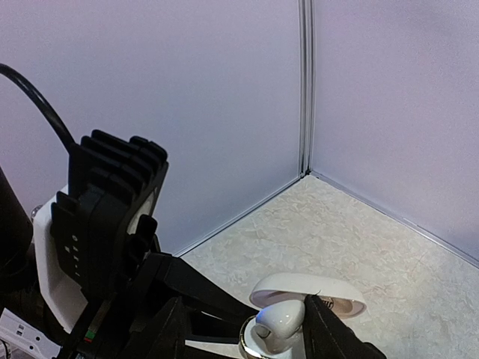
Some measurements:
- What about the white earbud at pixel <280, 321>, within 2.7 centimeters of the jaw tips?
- yes
